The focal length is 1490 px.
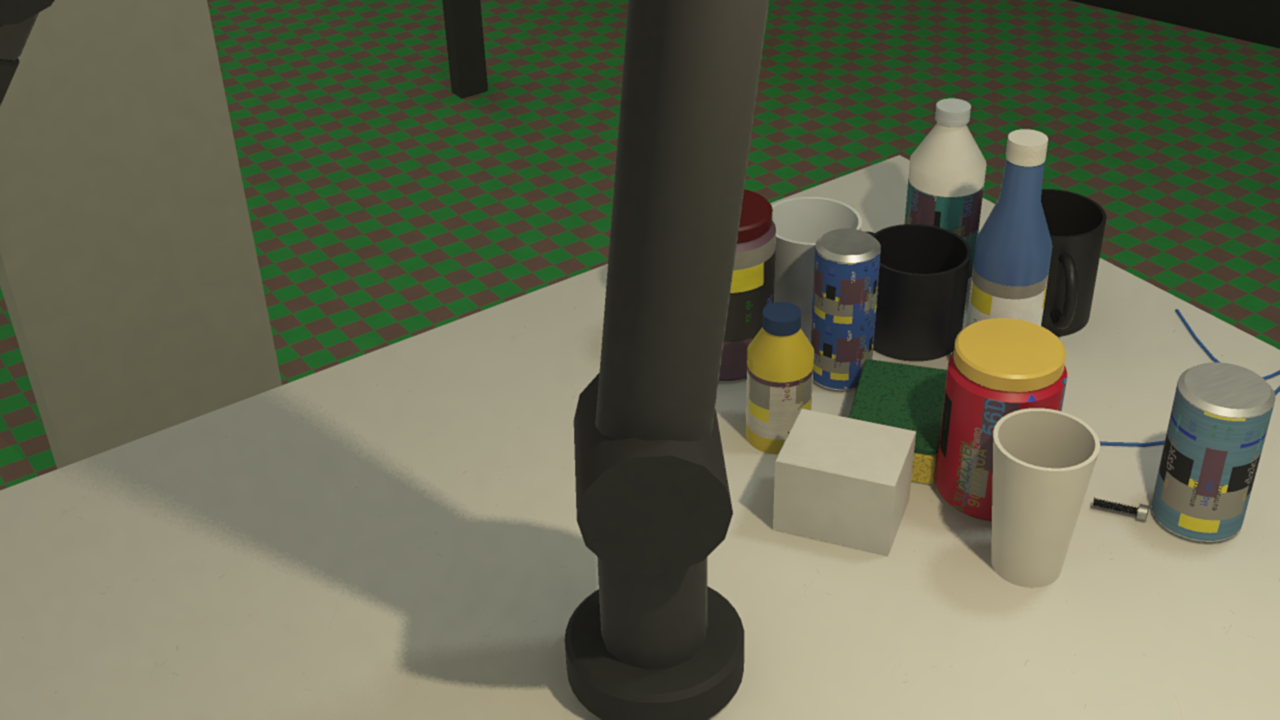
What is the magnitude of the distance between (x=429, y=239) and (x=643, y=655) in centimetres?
201.5

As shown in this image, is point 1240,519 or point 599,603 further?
point 1240,519

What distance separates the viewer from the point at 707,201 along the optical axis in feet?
2.560

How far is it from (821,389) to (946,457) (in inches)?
6.99

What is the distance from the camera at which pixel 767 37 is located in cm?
368.4

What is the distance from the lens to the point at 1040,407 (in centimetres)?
107.0

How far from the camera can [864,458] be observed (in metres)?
1.093

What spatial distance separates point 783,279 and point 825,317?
0.291 feet

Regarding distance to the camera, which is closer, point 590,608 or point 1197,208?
point 590,608

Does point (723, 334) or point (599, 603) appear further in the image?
point (599, 603)

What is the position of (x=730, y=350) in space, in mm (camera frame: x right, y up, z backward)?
(77, 8, -1270)

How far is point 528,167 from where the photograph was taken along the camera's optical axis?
123.31 inches

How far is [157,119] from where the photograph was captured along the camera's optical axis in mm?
2031

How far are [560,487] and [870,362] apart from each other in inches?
11.14

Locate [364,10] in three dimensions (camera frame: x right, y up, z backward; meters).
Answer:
(-0.719, 0.913, -3.903)

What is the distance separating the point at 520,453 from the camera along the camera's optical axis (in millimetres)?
1218

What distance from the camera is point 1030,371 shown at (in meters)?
1.060

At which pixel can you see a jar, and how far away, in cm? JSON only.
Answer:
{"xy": [985, 394], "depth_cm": 107.0}
